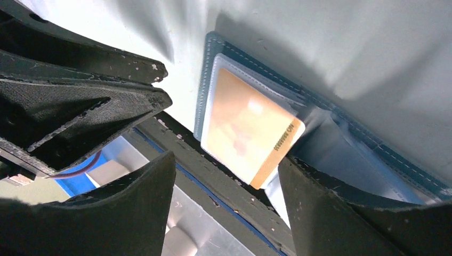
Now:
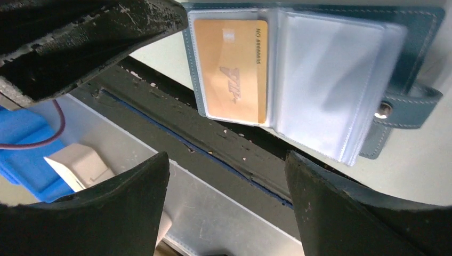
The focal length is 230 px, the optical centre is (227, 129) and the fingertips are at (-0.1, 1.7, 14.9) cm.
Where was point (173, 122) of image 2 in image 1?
[199, 173]
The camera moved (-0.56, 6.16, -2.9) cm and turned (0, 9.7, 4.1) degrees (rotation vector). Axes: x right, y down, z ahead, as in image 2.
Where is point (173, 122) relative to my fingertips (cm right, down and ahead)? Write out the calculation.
Match in image 1: (199, 173)
Lens distortion: small
Corrected for the turn = (199, 173) rotated by (0, -9.7, -4.1) degrees = (162, 178)
Shift in y = 178 - 122 = 56 px
Pixels from centre = 178 - 129 = 49 px
Depth = (focal length * move down - pixels from centre * move ahead) / shift = (230 * 6.16 - 49 * (-2.9)) / 56 = (1416.8 - (-142.1)) / 56 = 1558.9 / 56 = 27.8 cm
Right of the camera = (x - centre x) * depth / focal length = (173 - 227) * 27.8 / 230 = -6.5 cm
Down from the camera = (y - centre y) * depth / focal length = (122 - 129) * 27.8 / 230 = -0.8 cm
From the fingertips = (right, down, depth) - fingertips = (-6.5, -0.8, 27.8) - (-0.1, 1.7, 14.9) = (-6.4, -2.5, 12.9) cm
Between the fingers? no
